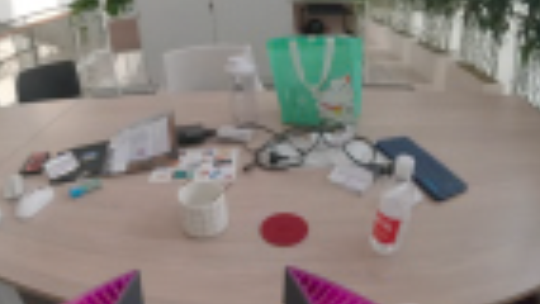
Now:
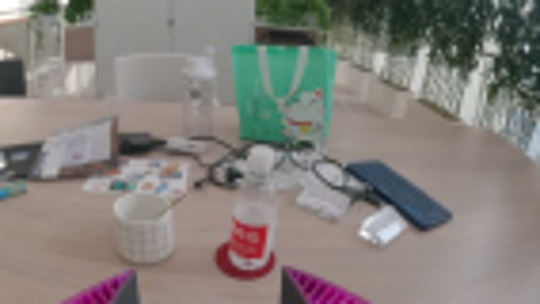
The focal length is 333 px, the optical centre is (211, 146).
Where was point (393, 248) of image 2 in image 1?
[409, 218]
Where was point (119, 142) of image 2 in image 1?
[176, 135]
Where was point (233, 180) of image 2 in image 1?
[276, 162]
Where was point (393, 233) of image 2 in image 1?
[410, 204]
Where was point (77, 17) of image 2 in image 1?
[119, 9]
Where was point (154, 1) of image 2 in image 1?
out of view
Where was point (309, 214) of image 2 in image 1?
[339, 189]
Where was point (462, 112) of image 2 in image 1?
[499, 73]
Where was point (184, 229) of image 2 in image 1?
[235, 208]
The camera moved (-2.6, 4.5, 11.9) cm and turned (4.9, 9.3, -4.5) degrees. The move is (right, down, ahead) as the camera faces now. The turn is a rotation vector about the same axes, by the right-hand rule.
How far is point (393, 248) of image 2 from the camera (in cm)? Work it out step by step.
Match in image 1: (409, 218)
Lens distortion: too large to triangulate
Depth by eye ≈ 48.1 cm
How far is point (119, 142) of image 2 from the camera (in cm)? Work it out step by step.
Match in image 1: (176, 135)
Lens distortion: small
Corrected for the turn = (176, 135) rotated by (-4.9, -9.3, 4.5) degrees = (120, 159)
Parallax in y = 159 − 142 = 17 px
Pixels from centre = 159 − 146 = 13 px
Depth = (focal length × move down − pixels from centre × move ahead) ÷ parallax = (333 × 4.5 − 13 × 11.9) ÷ 17 = (1498.5 − 154.7) ÷ 17 = 1343.8 ÷ 17 = 79.0 cm
